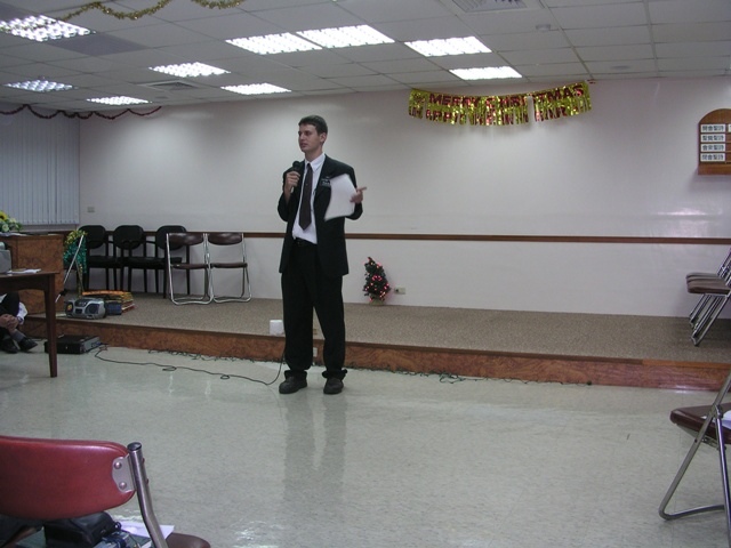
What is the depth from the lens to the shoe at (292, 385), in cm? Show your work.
Opposite edges: (278, 387), (307, 382)
Actual span parallel to the image plane ≈ 19.1 cm
Span in the image = √((307 - 278)² + (387 - 382)²) = 29 px
Focal length ≈ 780 px
Distance from the camera = focal length · actual span / span in the image = 780 · 19.1 / 29 = 513.7 cm
